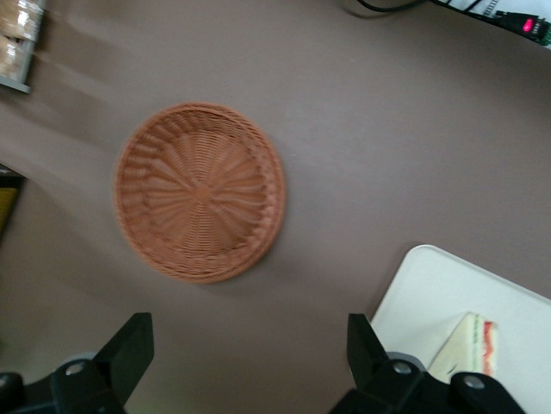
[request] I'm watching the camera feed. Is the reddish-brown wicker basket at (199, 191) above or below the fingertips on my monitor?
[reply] above
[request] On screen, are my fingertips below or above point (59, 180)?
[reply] below
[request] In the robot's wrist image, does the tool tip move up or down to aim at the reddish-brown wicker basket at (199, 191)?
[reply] up
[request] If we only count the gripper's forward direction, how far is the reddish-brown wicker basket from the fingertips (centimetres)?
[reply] about 43.2 centimetres
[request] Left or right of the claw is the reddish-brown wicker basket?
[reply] left
